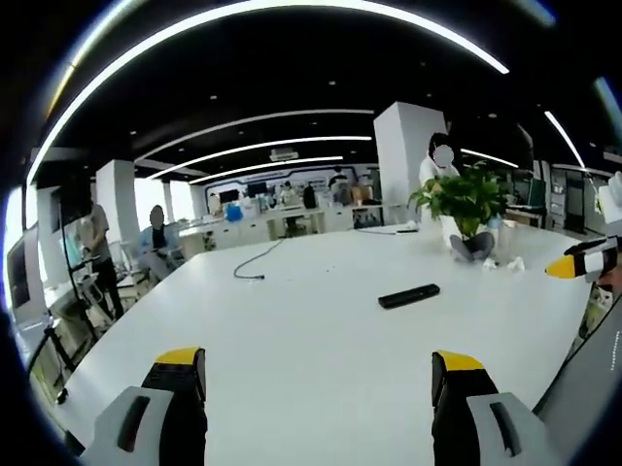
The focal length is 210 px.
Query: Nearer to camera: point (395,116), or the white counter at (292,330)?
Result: The closer one is the white counter at (292,330).
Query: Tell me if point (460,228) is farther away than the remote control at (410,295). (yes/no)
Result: yes
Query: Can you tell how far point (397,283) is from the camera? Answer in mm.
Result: 489 millimetres, roughly.
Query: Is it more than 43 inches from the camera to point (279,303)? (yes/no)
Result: no
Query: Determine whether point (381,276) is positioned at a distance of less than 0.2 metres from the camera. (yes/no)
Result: no
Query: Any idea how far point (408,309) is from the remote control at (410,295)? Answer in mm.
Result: They're about 40 millimetres apart.
